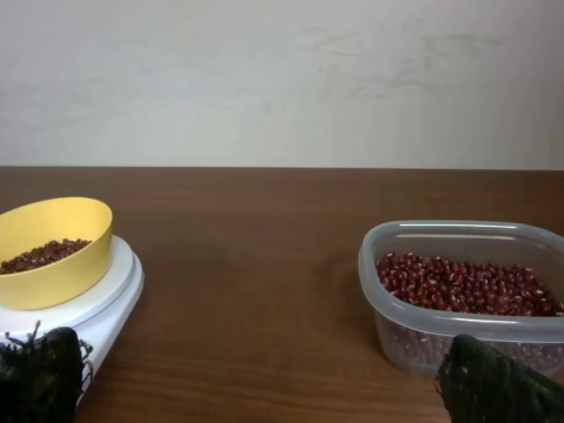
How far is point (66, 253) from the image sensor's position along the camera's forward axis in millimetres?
340

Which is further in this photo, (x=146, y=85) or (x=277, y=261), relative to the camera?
(x=146, y=85)

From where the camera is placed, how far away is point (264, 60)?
21.83 inches

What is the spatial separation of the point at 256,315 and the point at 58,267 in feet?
0.55

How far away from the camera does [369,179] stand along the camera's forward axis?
0.59 m

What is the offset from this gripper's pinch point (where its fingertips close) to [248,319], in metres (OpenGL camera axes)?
(-0.026, -0.061, -0.243)

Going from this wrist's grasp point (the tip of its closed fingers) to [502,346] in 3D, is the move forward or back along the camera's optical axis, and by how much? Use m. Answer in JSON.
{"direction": "forward", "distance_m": 0.145}

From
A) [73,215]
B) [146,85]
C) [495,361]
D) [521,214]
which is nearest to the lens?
[495,361]

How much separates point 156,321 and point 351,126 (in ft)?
1.34

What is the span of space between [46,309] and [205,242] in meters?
0.18

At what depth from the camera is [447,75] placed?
546 millimetres

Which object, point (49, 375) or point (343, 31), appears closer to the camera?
point (49, 375)

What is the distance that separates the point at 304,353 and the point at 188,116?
17.14 inches

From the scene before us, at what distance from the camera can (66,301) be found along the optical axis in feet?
0.99

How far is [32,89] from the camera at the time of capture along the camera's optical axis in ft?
1.99

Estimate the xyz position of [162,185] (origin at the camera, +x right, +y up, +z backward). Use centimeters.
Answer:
(-18.6, 4.1, -58.7)

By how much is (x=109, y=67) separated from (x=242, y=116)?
0.22 m

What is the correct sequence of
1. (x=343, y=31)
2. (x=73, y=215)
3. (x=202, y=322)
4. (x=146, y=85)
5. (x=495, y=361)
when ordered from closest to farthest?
(x=495, y=361)
(x=202, y=322)
(x=73, y=215)
(x=343, y=31)
(x=146, y=85)

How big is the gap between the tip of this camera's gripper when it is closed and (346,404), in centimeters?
20.4

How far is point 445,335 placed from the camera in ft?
0.77

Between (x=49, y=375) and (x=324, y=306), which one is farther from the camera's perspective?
(x=324, y=306)

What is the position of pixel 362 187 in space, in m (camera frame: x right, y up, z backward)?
(0.117, 0.035, -0.564)

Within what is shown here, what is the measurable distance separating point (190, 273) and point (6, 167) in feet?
1.70

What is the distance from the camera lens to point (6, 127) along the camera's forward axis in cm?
64.3

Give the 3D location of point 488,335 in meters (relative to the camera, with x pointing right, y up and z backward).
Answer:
(0.122, -0.074, -0.230)

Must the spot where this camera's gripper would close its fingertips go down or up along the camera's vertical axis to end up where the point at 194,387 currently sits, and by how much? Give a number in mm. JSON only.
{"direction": "down", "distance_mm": 96}

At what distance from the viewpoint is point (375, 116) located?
58.3 cm
